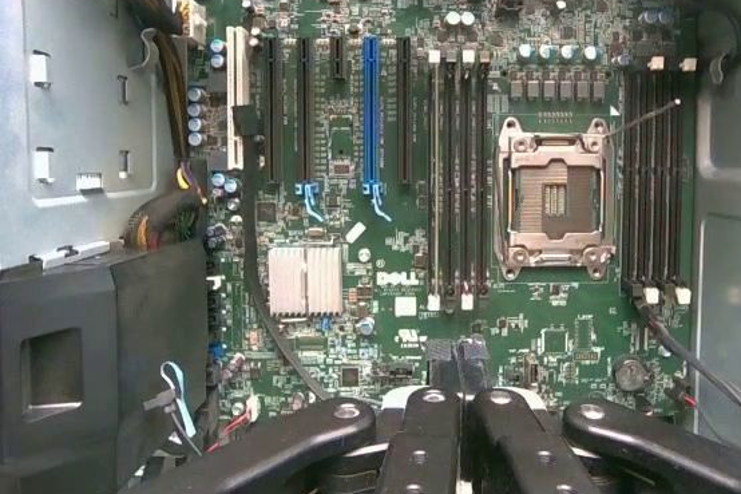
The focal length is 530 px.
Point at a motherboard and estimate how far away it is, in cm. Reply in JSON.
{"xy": [474, 188], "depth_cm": 33.3}
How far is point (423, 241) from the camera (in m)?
0.335
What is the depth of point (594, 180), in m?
0.334
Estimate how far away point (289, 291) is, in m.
0.325
